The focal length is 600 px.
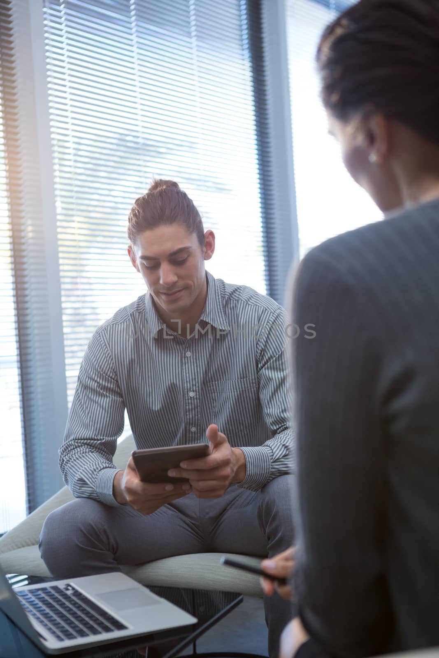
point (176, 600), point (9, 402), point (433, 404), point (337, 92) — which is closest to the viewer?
point (433, 404)

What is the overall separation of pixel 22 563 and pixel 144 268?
0.90m

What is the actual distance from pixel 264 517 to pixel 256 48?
9.54 ft

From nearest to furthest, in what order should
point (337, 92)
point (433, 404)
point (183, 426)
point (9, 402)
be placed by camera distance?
1. point (433, 404)
2. point (337, 92)
3. point (183, 426)
4. point (9, 402)

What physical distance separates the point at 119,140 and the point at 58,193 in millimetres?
436

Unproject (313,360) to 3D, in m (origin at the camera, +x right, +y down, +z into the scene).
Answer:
(0.09, 0.03, 0.56)

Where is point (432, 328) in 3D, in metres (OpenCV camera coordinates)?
(0.18, 0.00, 0.51)

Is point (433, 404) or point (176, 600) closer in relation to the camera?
point (433, 404)

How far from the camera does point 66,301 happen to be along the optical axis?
2.54 m

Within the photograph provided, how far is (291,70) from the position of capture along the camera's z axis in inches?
142

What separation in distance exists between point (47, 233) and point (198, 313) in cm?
88

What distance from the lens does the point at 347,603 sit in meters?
0.57

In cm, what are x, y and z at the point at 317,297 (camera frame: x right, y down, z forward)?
(9, -3, 55)

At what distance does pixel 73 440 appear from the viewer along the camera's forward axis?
5.76 feet

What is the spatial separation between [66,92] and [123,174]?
42 cm

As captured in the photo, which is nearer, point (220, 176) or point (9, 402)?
point (9, 402)

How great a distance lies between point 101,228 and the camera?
2.68m

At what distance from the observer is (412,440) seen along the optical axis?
0.51 metres

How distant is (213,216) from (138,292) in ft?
2.16

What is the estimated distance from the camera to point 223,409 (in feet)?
6.02

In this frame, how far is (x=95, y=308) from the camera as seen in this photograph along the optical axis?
2.65 m

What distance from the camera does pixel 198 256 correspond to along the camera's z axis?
6.24 ft

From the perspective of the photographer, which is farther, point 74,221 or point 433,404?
point 74,221
